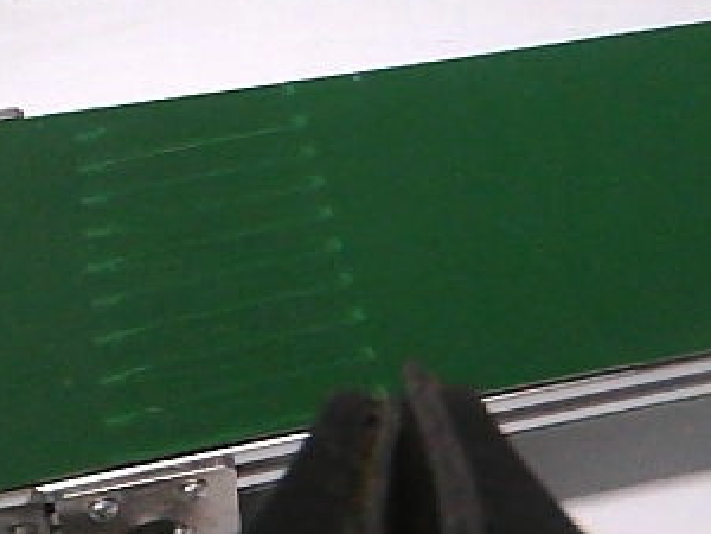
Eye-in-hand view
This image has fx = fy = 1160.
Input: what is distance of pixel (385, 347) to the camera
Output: 35.1 cm
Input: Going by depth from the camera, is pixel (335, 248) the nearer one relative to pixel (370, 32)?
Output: yes
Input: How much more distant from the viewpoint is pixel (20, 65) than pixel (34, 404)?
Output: 19.6 cm
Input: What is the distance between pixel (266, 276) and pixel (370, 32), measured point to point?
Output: 22.1 cm
